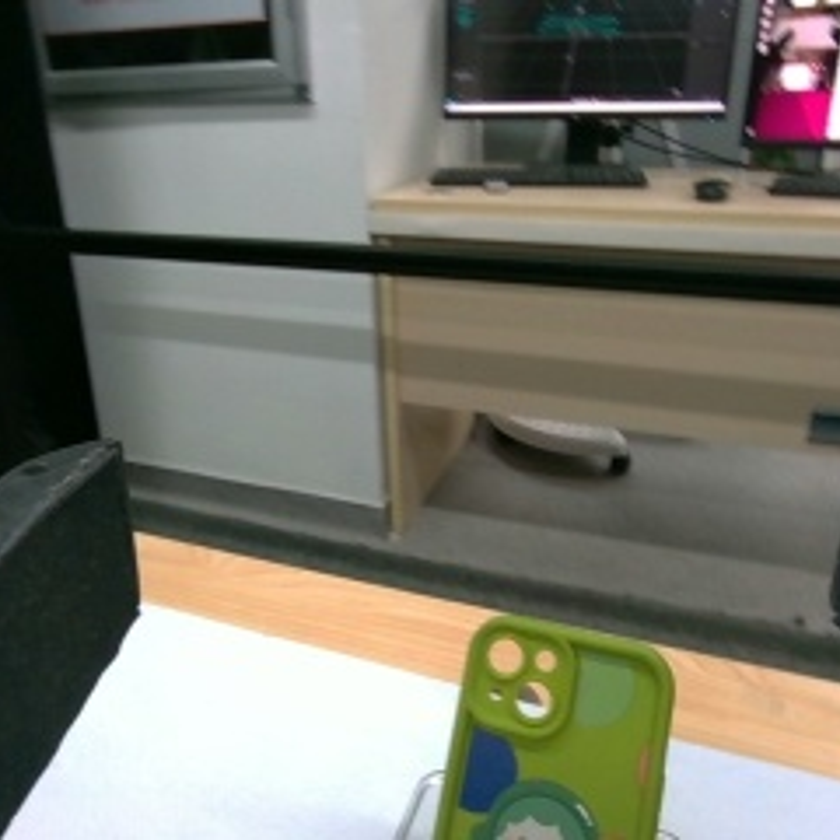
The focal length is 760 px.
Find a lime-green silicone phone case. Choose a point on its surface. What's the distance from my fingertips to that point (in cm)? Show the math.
Where the fingertips would meet: pixel (474, 477), depth ≈ 11.2 cm
Lime-green silicone phone case: pixel (568, 687), depth ≈ 27.8 cm
Forward = object depth - fingertip depth = 27.8 - 11.2 = 16.6 cm
Right of the fingertips ≈ 4.8 cm
Down from the fingertips ≈ 9.0 cm
Total distance = √(forward² + right² + down²) = √(16.6² + 4.8² + 9.0²) = 19.5 cm
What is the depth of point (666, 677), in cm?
26.5
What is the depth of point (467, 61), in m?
1.693
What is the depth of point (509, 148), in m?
2.067
